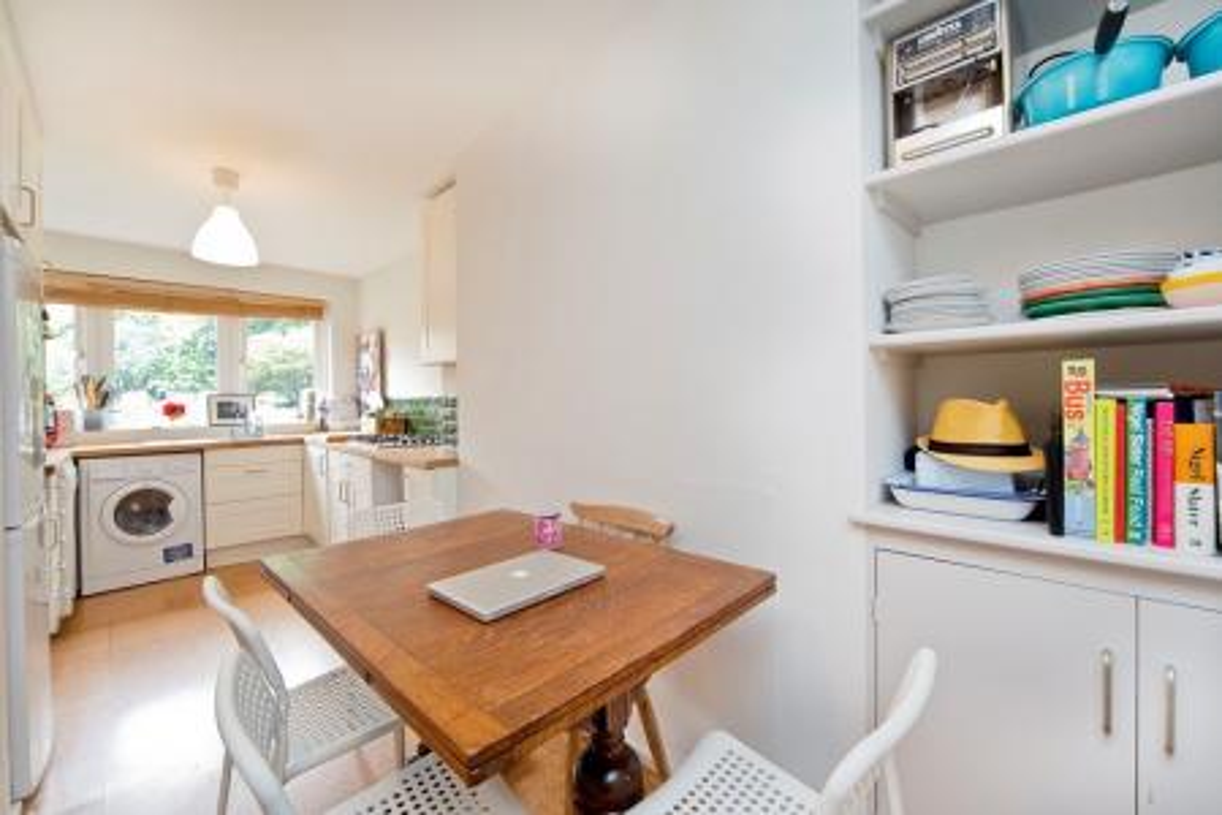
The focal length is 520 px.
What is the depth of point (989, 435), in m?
1.073
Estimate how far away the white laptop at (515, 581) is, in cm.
108.8
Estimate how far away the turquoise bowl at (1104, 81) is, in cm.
92.1
